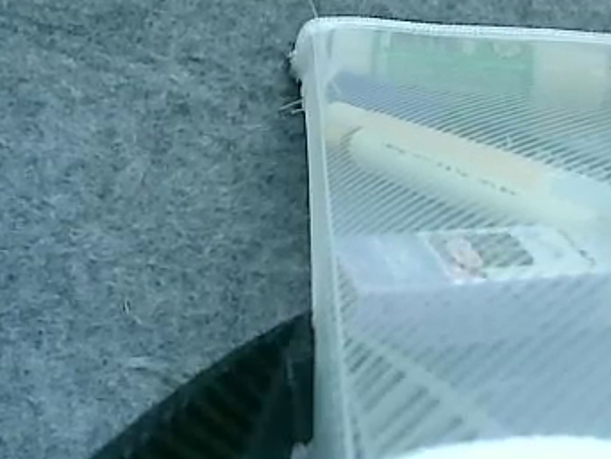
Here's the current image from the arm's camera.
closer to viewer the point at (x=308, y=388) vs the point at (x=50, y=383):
The point at (x=308, y=388).
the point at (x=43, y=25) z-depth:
24.6 cm.
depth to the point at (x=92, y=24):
24.5 cm.
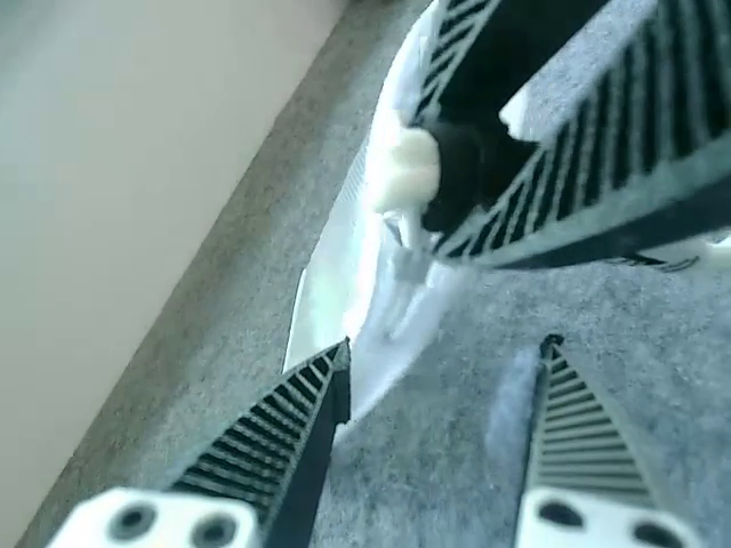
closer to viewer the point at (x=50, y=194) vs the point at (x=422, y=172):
The point at (x=422, y=172).
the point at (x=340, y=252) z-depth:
35.8 cm.
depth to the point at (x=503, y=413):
22.7 cm.
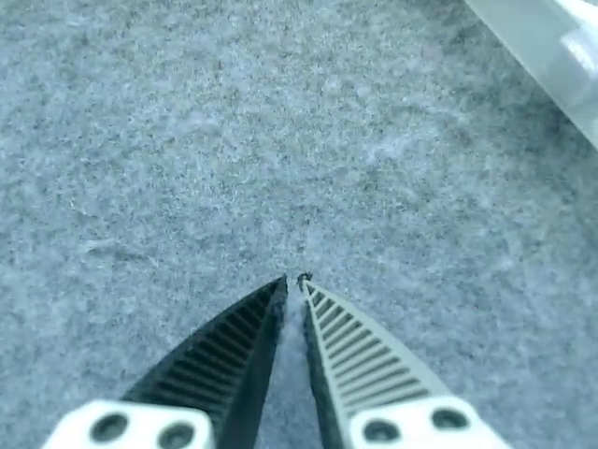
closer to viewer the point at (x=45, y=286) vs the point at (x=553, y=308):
The point at (x=553, y=308).
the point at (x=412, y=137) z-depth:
14.5 cm.
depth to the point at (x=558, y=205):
13.6 cm.
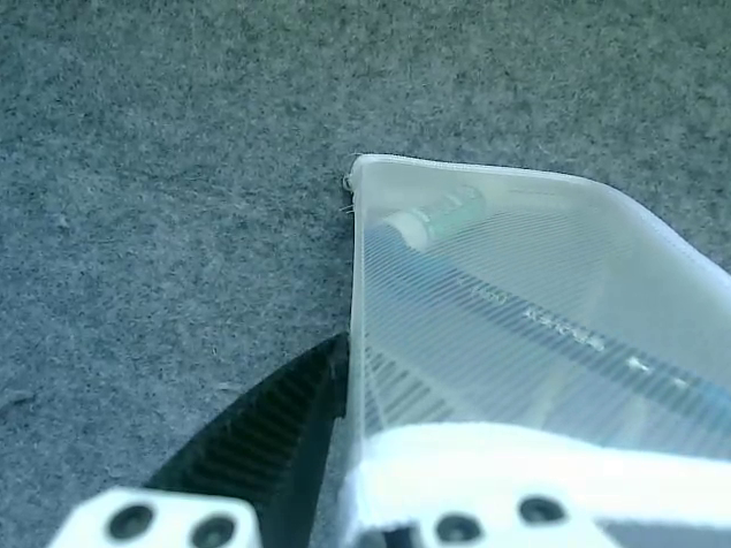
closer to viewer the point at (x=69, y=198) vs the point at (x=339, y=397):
The point at (x=339, y=397).
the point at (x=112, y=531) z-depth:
6.9 cm.
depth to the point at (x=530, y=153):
24.6 cm.
